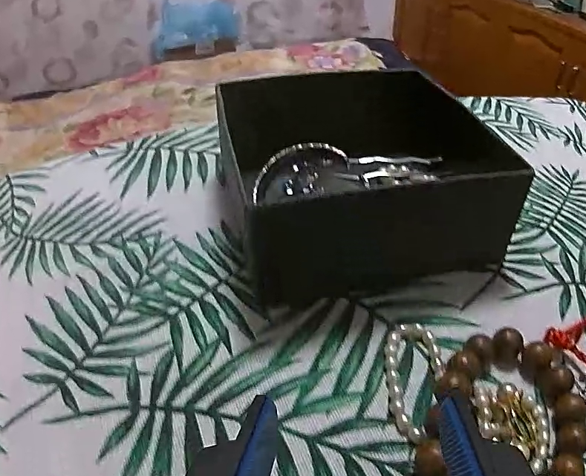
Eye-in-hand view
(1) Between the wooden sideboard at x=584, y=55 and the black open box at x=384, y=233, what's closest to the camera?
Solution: black open box
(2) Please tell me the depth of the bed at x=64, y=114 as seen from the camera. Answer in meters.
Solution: 1.125
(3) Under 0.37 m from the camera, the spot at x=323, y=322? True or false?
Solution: true
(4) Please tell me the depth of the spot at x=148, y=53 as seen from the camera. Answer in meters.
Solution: 1.860
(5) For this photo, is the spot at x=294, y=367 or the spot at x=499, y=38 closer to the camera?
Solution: spot at x=294, y=367
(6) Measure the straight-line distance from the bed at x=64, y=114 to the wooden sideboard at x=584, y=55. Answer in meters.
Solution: 1.527
